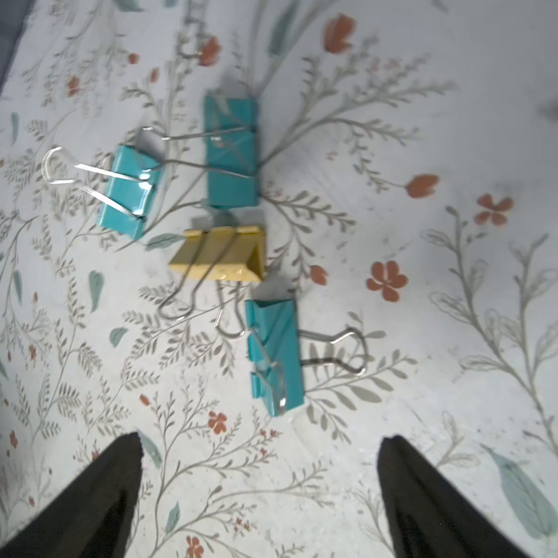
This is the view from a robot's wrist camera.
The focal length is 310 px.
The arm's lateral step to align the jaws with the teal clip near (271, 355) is 0.003 metres to the right.
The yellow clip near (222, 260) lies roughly 0.087 metres from the fingertips.
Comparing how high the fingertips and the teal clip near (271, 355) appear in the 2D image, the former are lower.
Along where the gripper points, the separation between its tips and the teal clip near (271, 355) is 0.057 metres.
